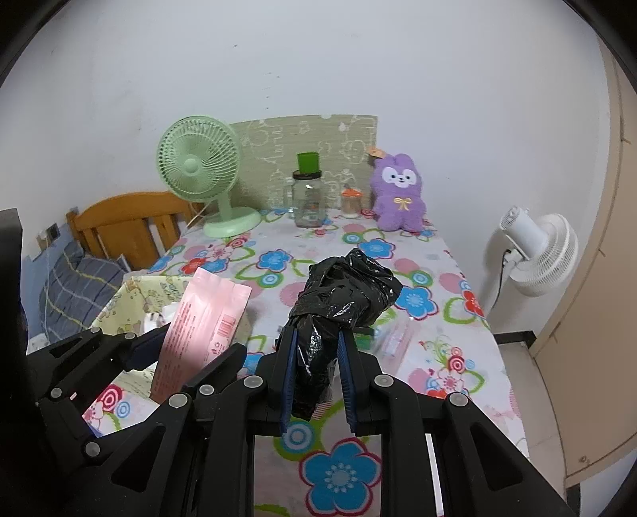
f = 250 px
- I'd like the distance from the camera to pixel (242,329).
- around 313 millimeters
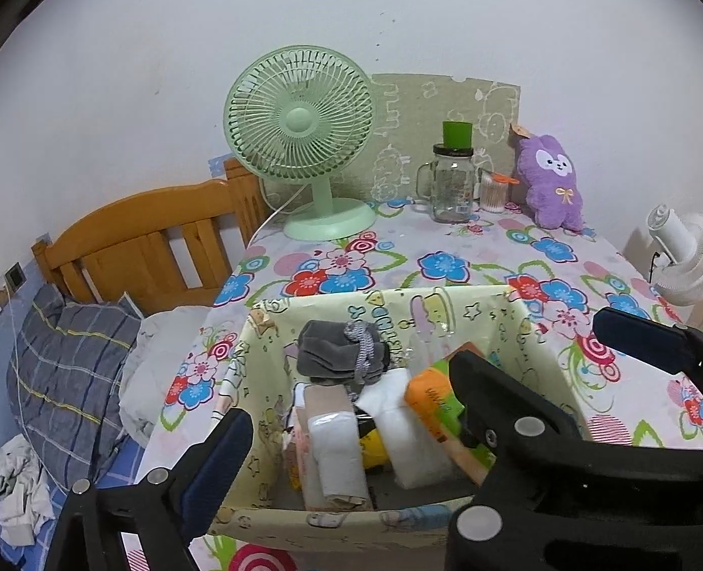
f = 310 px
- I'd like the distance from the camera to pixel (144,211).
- around 641 millimeters
